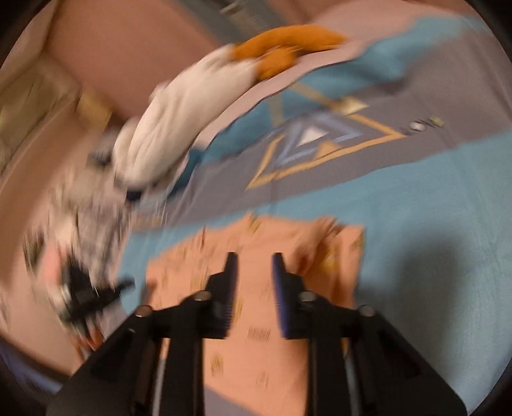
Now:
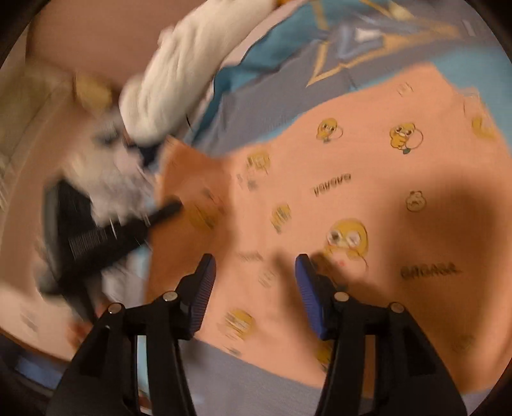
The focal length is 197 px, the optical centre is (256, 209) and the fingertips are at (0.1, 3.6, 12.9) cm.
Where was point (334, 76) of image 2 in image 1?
[267, 186]
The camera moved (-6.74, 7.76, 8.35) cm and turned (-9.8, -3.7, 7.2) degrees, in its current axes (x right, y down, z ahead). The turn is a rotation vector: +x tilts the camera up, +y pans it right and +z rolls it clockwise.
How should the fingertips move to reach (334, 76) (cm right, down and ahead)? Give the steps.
Match in image 1: (267, 186)
Lens distortion: too large to triangulate
Depth ~ 18.4 cm
Right of the camera ~ 9.4 cm
Down from the camera ~ -16.1 cm
Offset = (right, down, depth) - fingertips = (9.4, -16.1, 18.4) - (0.1, 3.6, 12.9) = (9.3, -19.7, 5.5) cm
Is that point where the fingertips would close? no
